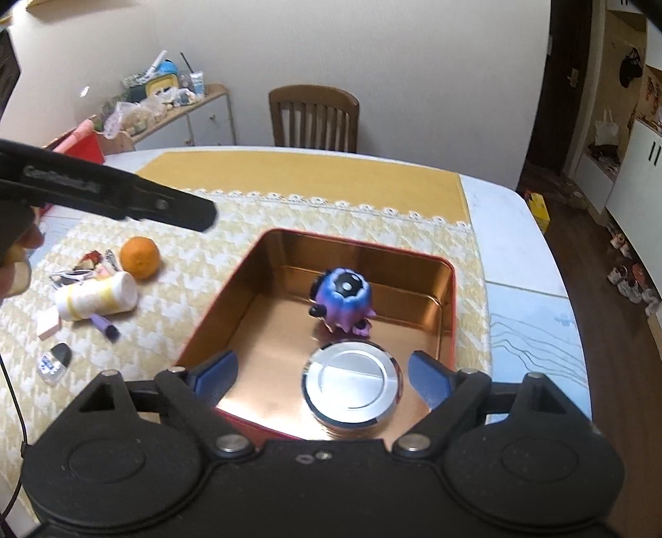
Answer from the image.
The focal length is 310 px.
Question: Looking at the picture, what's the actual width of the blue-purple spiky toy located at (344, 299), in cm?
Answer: It's about 5.2 cm across.

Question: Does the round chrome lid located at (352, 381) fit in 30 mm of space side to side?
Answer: no

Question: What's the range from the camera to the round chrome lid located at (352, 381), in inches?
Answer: It's roughly 8.6 in from the lens.

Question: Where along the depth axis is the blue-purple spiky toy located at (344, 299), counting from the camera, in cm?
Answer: The camera is 24.5 cm from the blue-purple spiky toy located at (344, 299).

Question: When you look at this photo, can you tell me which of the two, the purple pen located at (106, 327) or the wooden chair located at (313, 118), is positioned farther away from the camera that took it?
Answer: Farther: the wooden chair

